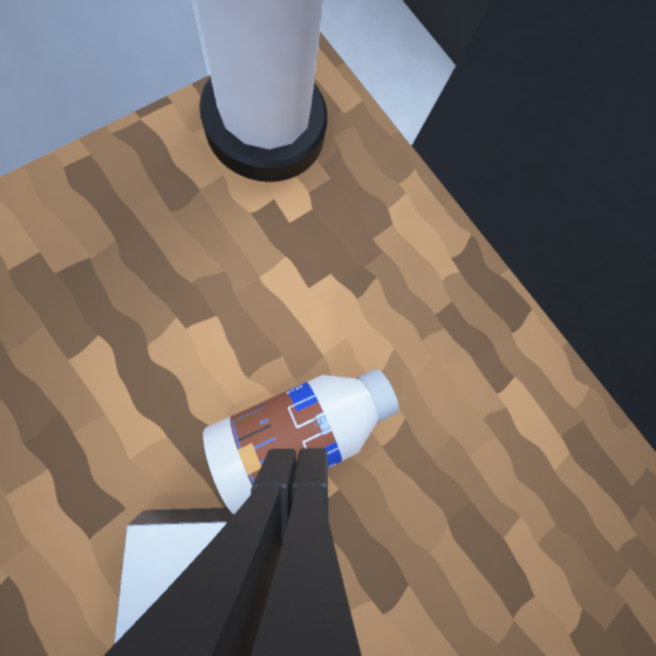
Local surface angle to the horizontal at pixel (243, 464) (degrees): 3 deg
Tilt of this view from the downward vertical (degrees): 13 deg
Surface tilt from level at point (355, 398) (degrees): 34 deg
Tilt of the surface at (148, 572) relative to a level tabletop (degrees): 0 deg
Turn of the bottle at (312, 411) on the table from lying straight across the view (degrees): 24 deg
